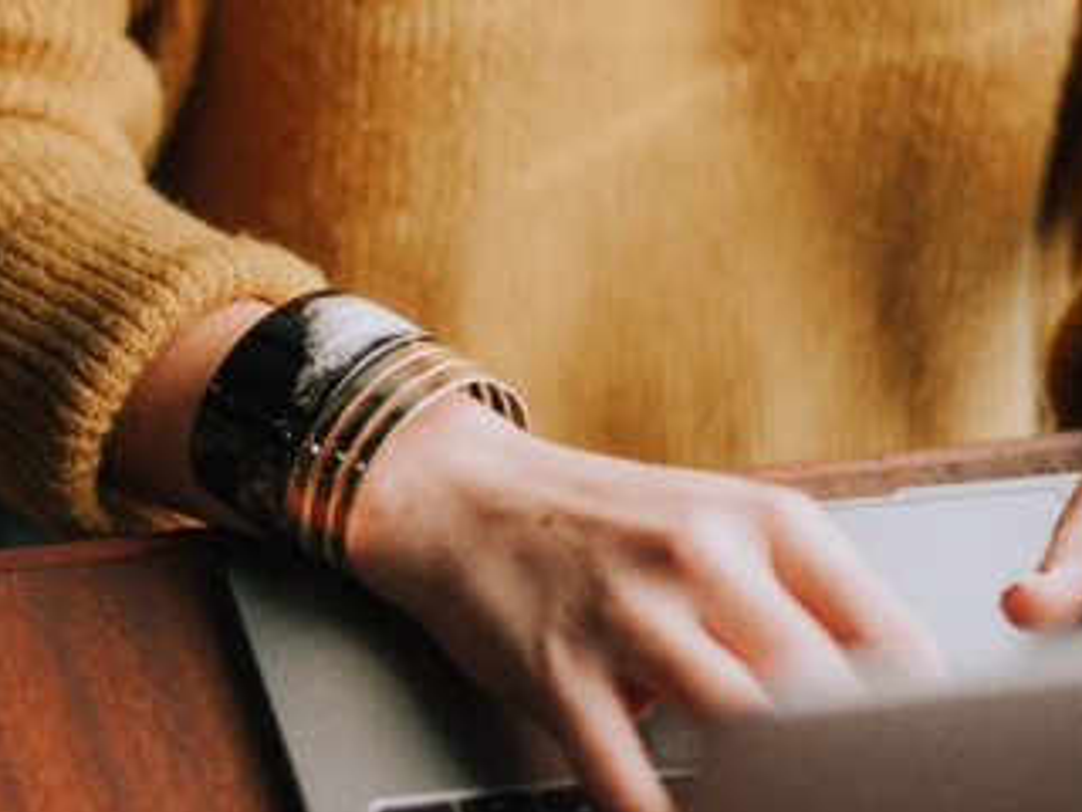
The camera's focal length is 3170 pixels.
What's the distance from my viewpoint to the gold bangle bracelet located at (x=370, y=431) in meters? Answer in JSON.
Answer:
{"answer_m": 0.746}
